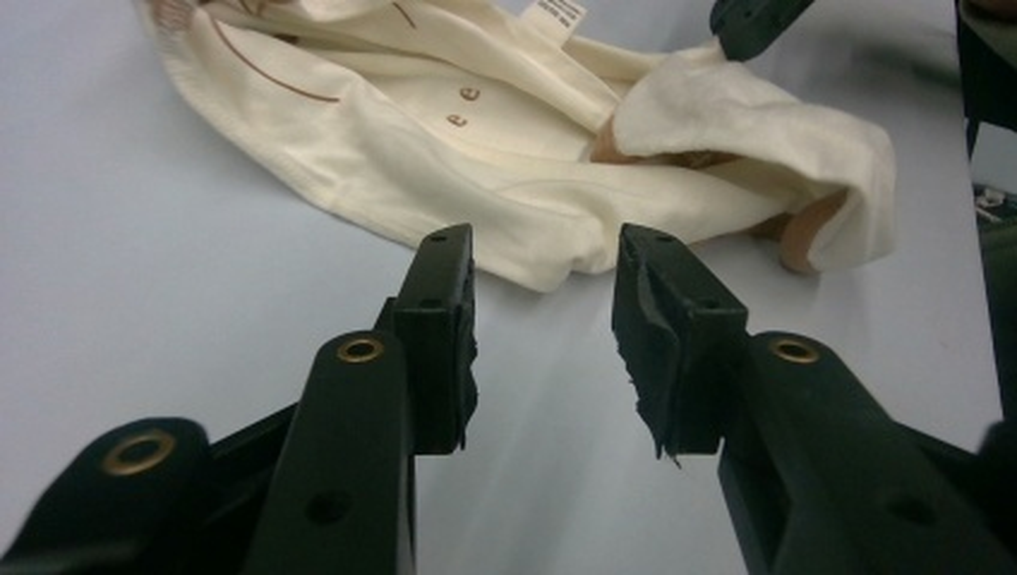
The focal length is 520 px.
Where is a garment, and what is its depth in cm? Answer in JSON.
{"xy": [480, 154], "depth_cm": 19.9}
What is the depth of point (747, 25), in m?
0.210
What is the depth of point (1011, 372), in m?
0.187
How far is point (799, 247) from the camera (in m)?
0.182
